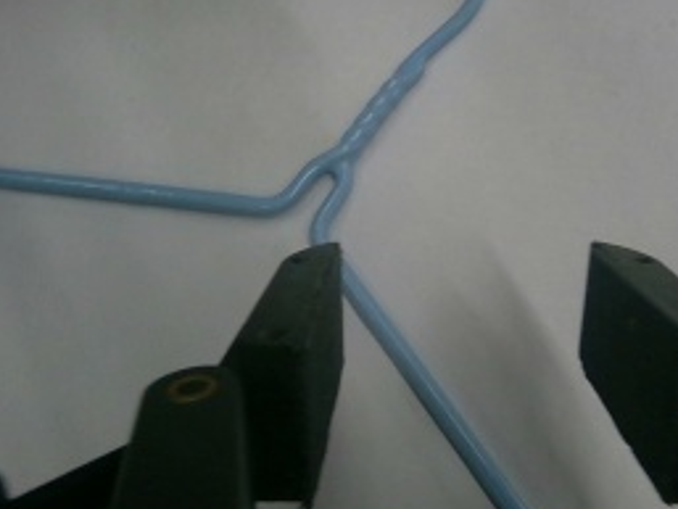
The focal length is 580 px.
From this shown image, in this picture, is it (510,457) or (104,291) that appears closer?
(510,457)

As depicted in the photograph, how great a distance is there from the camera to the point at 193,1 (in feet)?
0.54

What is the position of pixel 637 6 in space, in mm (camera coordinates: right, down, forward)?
(80, -67, 146)

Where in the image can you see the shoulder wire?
[433, 404]

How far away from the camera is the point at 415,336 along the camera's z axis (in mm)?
129

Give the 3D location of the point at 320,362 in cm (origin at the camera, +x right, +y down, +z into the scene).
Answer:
(-0.2, 1.5, 8.0)

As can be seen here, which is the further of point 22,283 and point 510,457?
point 22,283

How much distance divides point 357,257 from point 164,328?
1.88 inches

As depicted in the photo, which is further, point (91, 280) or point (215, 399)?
point (91, 280)

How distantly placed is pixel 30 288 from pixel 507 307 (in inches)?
4.47

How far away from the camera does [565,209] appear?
133 mm

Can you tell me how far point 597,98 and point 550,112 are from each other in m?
0.01

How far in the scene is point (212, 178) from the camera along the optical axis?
0.488 ft

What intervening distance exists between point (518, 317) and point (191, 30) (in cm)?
11.6

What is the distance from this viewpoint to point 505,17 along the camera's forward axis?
150mm

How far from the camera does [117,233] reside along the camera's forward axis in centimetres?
14.8

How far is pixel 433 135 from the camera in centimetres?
14.3

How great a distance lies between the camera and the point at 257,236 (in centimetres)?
14.2
